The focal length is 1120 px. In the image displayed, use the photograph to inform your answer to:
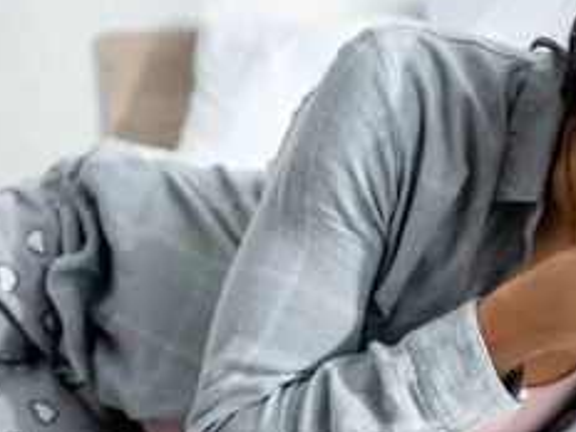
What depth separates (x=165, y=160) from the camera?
3.82 feet

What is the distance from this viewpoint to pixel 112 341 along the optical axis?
988 millimetres

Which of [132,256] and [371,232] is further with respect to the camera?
[132,256]

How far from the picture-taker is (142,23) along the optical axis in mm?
2105

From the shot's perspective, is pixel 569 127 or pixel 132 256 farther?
pixel 132 256

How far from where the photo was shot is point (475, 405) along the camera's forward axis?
2.36 ft

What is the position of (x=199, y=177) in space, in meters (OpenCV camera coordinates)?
(-0.08, -0.04, 1.07)

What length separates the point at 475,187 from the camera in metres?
0.81

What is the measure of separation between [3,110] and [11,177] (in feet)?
0.43

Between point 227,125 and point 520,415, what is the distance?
945mm

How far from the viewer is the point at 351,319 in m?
0.79

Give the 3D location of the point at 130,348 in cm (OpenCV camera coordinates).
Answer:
(-13, 11, 95)

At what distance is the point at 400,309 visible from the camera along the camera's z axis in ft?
2.78

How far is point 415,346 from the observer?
0.73 meters

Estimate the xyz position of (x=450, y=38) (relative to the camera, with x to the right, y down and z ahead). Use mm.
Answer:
(125, -136, 856)

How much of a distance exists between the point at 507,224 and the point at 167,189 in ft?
1.14

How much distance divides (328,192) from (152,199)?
0.29 m

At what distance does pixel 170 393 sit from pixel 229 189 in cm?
21

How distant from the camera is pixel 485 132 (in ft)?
2.65

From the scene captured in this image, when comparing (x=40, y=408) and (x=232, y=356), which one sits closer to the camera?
(x=232, y=356)

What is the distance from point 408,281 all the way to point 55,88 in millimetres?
1484

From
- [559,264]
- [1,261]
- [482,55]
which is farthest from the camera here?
[1,261]

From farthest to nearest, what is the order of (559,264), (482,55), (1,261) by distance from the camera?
(1,261), (482,55), (559,264)
